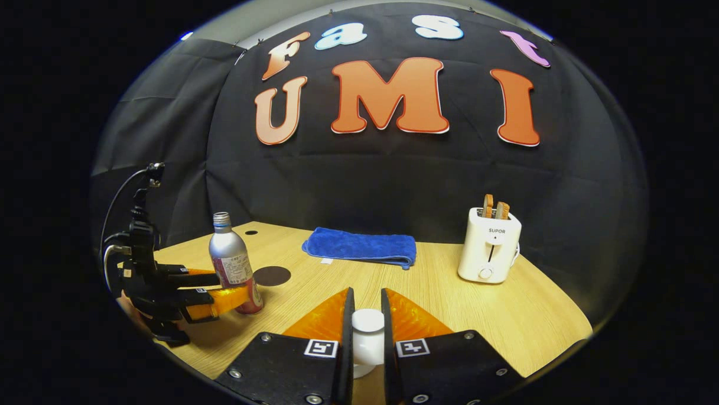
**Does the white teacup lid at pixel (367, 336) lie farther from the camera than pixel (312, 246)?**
no

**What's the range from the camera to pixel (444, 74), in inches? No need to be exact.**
15in from the camera.

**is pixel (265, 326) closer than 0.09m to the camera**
no

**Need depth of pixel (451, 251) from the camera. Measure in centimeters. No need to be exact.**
Estimated at 49cm.

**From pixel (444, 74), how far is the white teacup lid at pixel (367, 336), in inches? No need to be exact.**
Just about 25in.

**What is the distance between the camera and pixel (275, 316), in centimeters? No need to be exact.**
Its depth is about 24cm.

